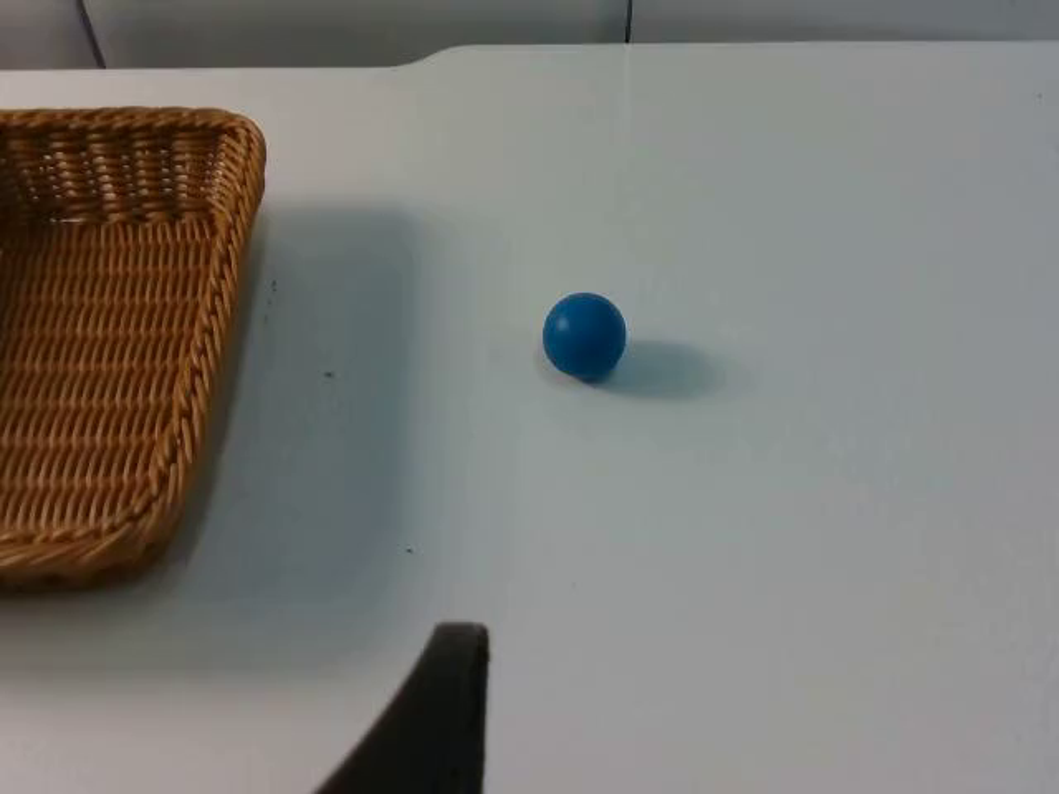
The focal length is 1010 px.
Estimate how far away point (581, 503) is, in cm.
46.8
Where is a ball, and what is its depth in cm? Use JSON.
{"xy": [584, 338], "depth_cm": 49.4}
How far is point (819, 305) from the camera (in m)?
0.56
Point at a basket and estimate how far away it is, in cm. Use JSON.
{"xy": [116, 331], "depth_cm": 52.6}
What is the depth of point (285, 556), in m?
0.45
